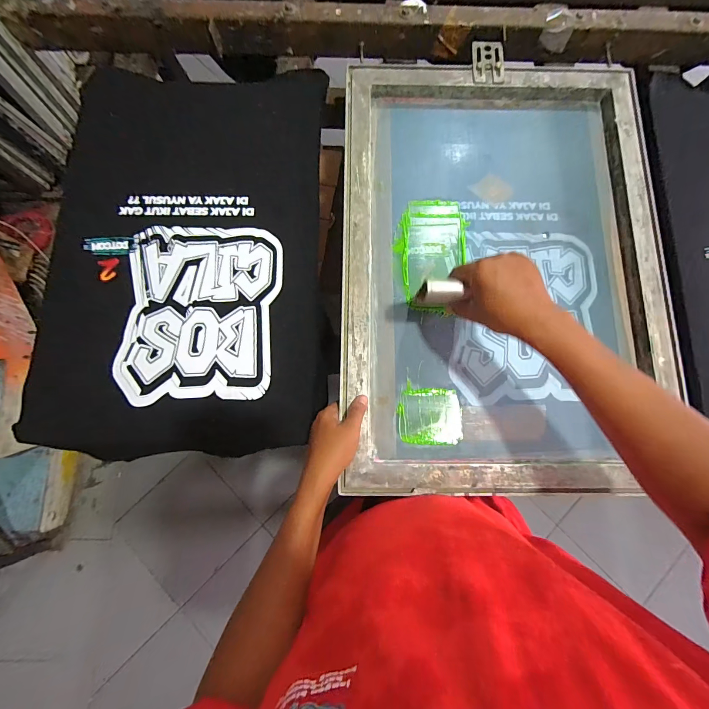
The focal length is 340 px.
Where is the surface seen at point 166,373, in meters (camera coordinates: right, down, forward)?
(-0.268, 0.027, 0.506)

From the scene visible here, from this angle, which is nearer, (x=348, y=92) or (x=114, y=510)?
(x=348, y=92)

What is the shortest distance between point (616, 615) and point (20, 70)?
2.07 m

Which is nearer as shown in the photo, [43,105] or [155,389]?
[155,389]

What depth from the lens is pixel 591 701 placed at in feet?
0.54

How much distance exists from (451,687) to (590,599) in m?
0.12

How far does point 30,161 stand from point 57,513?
51.28 inches

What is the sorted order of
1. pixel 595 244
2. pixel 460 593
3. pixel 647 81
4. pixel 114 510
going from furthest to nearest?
1. pixel 114 510
2. pixel 647 81
3. pixel 595 244
4. pixel 460 593

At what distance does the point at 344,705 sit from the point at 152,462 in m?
1.37

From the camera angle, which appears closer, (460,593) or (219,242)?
(460,593)

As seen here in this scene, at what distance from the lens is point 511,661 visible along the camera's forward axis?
19.3 centimetres

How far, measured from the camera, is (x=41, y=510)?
1.23 meters

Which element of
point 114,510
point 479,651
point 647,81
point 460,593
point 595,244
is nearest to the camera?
point 479,651

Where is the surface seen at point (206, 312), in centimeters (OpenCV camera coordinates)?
(-21.8, -6.2, 52.1)

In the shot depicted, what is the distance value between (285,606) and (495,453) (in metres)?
0.32

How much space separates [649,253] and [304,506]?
60.4cm

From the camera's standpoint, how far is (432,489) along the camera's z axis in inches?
17.38

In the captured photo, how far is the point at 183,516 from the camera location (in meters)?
1.37

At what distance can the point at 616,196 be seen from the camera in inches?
20.60

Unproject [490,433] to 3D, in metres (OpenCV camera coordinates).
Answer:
(0.194, 0.112, 0.476)

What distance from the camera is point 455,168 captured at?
1.871 feet

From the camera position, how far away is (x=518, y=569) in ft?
0.87

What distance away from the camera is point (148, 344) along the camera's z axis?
0.52 meters
